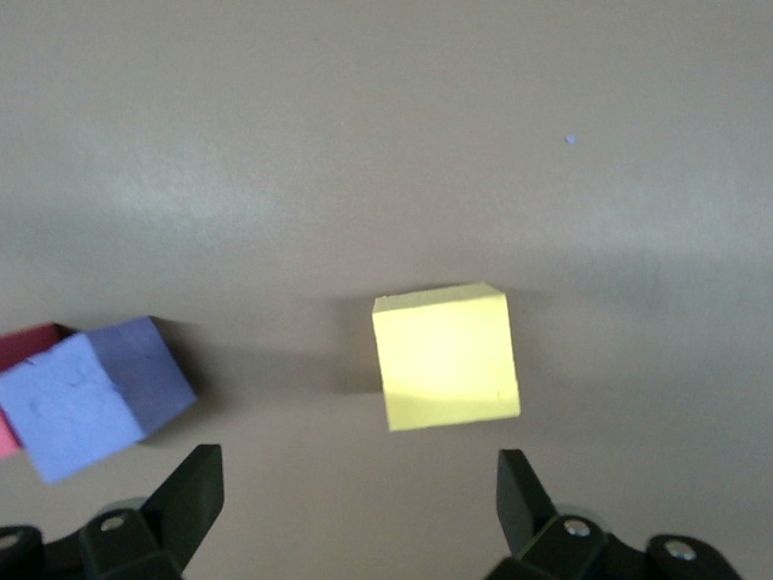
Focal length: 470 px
Measured from the camera, the yellow block is 22.2 centimeters away.
To bring the tool in line with the yellow block, nudge it right.
The gripper's vertical error to the yellow block, expressed in its own frame, is 2.7 centimeters up.
